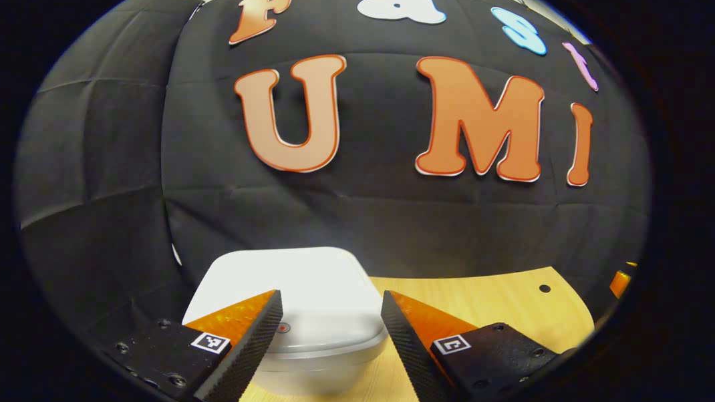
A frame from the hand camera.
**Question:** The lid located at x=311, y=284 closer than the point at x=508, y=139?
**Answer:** yes

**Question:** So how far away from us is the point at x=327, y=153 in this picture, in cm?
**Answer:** 50.4

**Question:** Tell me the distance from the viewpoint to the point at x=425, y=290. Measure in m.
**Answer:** 0.612

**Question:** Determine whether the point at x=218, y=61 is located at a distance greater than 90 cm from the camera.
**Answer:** no

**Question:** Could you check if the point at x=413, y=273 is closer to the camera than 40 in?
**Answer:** yes

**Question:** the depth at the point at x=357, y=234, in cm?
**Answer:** 59.6

